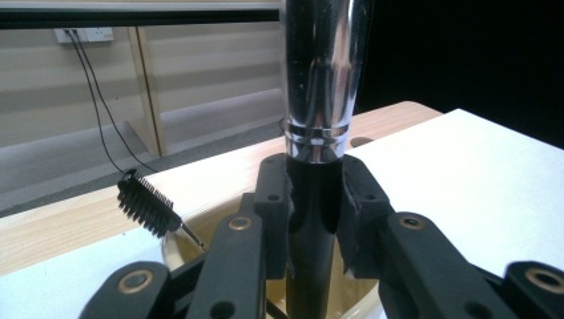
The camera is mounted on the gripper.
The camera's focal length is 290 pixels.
Give me the range from the camera to the small black spiral brush at <144, 202>.
approx. 10.7 cm
Identify the one closer to the camera: the shiny silver ferrule at <322, 80> or the spot at <1, 146>.
the shiny silver ferrule at <322, 80>
does the spot at <162, 72> sit further than 70 cm away from the lens
Return a boolean.
true
Which object has the greater depth, the spot at <124, 153> or the spot at <65, 96>?
the spot at <124, 153>
The spot at <510, 96> vs the spot at <398, 64>: is the first one nearer the camera? Return a boolean.
true
please estimate depth for the spot at <394, 53>
approx. 122.6 cm
Find the real distance, not the image one, between the shiny silver ferrule at <322, 80> and the small black spiral brush at <144, 202>.
approx. 8.0 cm
